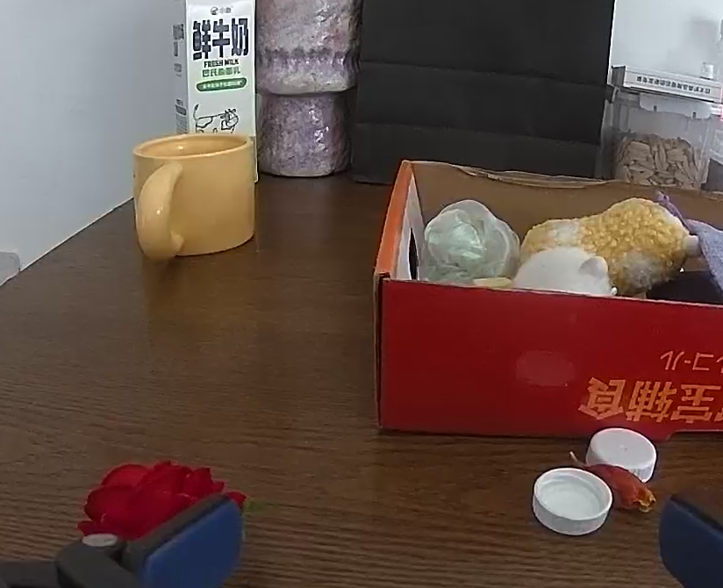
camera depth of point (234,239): 0.49 metres.
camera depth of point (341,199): 0.63 metres.
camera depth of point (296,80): 0.65 metres.
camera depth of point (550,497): 0.23 metres.
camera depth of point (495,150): 0.65 metres.
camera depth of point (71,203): 0.88 metres.
